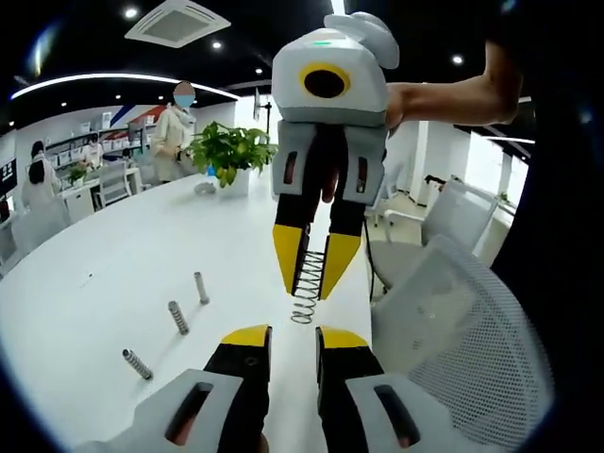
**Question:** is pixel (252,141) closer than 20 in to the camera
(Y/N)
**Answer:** N

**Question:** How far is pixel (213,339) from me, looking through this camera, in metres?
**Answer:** approx. 0.231 m

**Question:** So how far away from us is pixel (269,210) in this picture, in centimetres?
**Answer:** approx. 70.5 cm

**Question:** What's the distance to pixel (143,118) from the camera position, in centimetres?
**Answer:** approx. 360.4 cm

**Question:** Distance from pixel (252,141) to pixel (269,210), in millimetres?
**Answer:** approx. 288 mm

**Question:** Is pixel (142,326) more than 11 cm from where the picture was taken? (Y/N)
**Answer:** Y

